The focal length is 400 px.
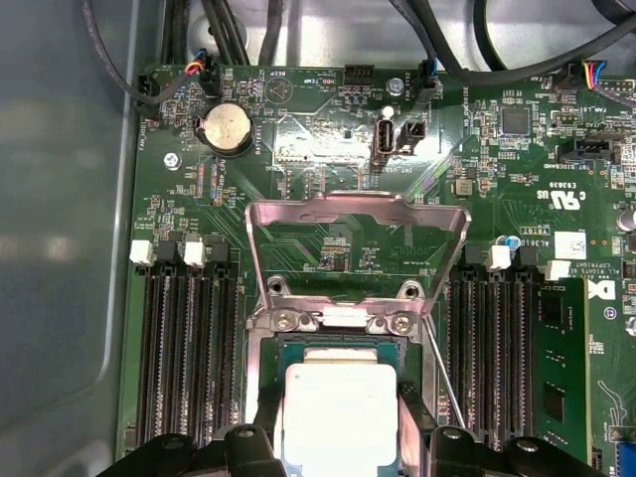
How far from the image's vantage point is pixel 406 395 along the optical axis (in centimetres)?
14.8

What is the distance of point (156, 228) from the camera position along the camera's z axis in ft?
0.55

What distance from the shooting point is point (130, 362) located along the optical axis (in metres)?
0.16

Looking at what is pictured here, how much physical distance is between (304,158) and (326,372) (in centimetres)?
8.8

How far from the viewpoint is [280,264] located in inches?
6.47

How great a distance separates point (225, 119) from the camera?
0.538 ft

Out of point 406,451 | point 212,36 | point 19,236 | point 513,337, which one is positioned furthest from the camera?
point 212,36

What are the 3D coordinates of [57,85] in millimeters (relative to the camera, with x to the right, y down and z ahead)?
(-82, -50, 123)

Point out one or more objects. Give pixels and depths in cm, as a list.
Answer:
- motherboard (328, 149): 16.8 cm
- cpu (338, 418): 14.8 cm

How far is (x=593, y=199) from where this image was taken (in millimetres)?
165

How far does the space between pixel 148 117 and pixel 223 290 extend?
82 millimetres

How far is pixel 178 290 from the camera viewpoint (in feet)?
0.53

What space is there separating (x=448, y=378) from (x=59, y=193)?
0.16m

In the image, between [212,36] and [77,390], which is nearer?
[77,390]

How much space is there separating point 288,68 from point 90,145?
3.40 inches

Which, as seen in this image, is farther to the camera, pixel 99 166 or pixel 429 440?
pixel 99 166

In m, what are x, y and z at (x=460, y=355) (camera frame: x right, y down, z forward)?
(0.058, 0.045, 0.158)

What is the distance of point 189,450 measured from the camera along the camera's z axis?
9.7 cm
